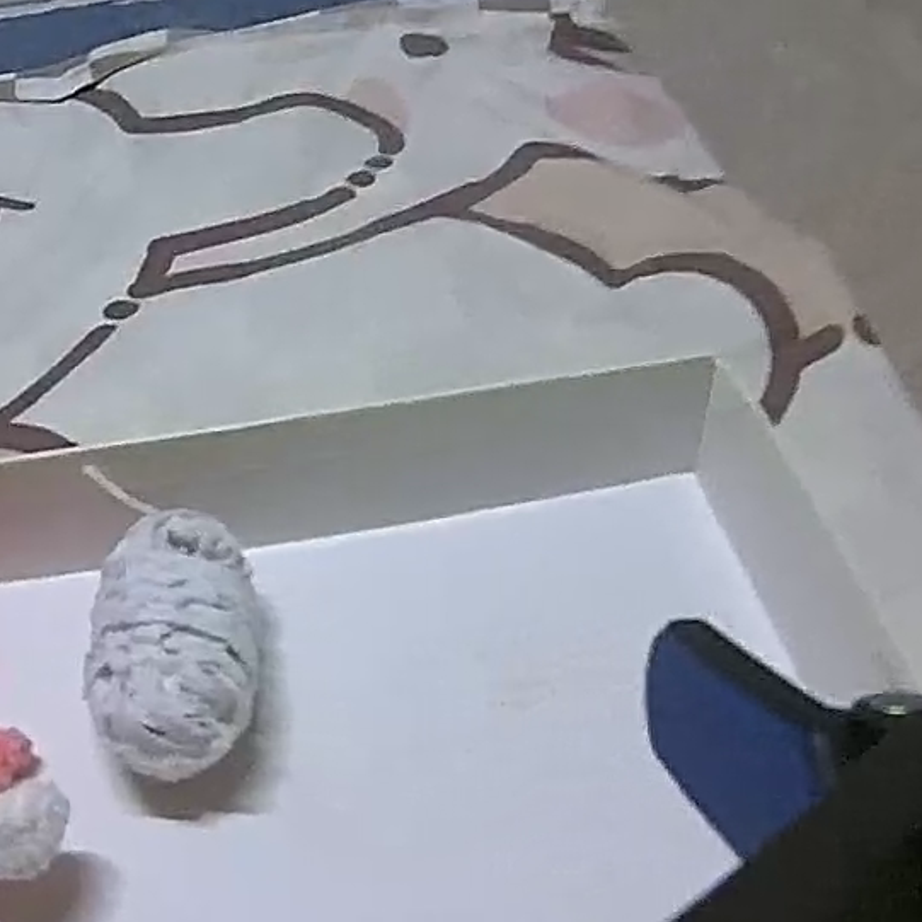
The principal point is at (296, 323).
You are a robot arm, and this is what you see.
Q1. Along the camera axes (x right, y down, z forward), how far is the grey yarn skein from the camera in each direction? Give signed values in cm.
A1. (-3.1, 8.0, 32.8)

